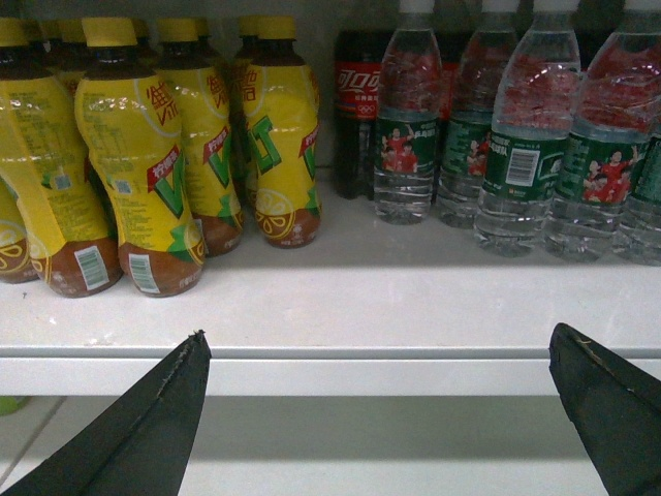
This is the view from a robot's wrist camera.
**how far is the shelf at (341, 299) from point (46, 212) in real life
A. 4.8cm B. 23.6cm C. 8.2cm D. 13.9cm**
B

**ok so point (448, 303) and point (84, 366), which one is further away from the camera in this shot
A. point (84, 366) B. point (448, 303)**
B

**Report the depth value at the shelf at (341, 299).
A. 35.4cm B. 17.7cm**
A

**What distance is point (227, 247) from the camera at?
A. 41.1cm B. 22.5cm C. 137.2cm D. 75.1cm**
A

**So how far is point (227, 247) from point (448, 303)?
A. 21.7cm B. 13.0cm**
A

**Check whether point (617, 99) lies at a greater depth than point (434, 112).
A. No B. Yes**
A

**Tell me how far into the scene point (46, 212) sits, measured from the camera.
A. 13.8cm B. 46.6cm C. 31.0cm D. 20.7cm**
C

